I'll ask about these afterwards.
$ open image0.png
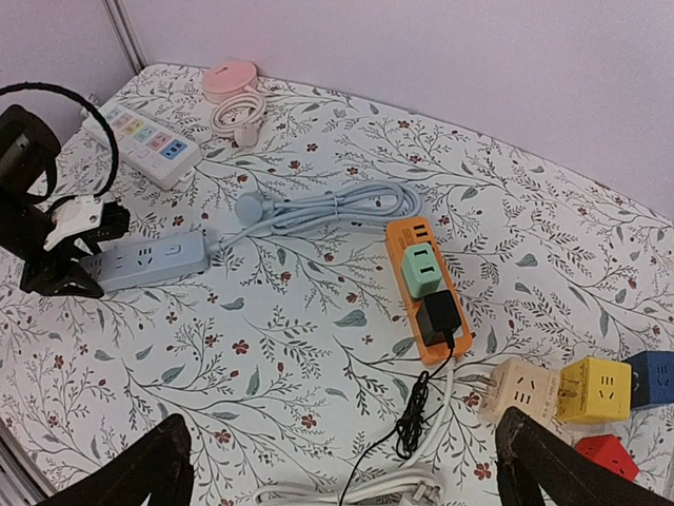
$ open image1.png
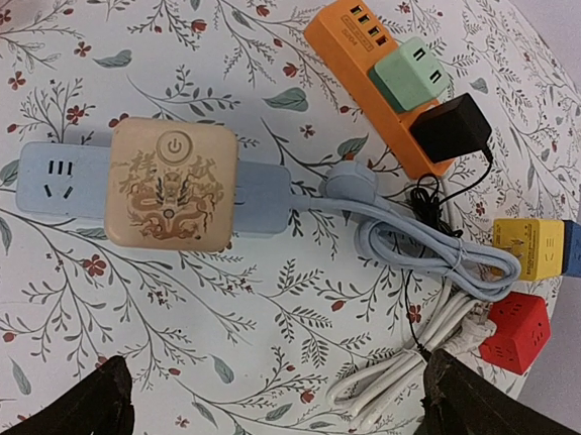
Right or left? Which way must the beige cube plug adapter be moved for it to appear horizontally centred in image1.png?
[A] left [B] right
B
